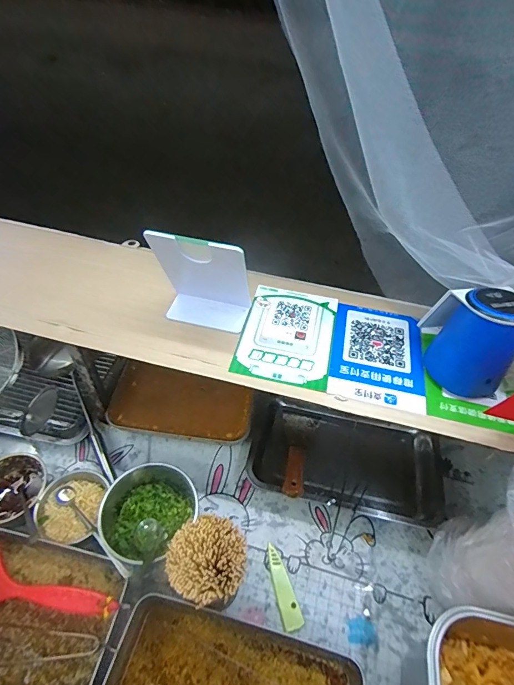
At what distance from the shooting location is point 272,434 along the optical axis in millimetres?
706

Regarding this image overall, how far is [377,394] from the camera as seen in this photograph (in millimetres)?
474

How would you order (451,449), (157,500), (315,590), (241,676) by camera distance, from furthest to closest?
1. (451,449)
2. (157,500)
3. (315,590)
4. (241,676)

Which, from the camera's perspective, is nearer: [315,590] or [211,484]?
[315,590]

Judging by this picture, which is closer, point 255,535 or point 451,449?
point 255,535

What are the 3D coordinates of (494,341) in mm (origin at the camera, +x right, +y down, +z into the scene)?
(259, -2, 418)

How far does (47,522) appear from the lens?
0.560 metres

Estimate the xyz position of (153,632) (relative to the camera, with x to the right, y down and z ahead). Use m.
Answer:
(-0.136, 0.381, 0.502)

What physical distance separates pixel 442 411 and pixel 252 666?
40.0 cm

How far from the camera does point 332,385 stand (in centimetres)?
47.9

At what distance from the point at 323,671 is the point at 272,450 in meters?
0.305

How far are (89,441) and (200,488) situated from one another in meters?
0.220

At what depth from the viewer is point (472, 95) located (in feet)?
1.133

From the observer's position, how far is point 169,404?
72.8 centimetres

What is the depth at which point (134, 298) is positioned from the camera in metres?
0.575

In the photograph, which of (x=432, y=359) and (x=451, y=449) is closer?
(x=432, y=359)

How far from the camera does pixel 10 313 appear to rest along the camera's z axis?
54.7 centimetres

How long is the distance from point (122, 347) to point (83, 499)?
0.268 meters

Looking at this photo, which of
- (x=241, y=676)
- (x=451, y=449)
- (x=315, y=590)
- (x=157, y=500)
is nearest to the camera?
(x=241, y=676)

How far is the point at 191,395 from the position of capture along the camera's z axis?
73.5cm

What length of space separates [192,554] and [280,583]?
0.196 meters

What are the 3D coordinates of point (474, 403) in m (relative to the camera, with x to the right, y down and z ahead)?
(0.265, 0.075, 0.467)

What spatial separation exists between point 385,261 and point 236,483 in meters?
0.434
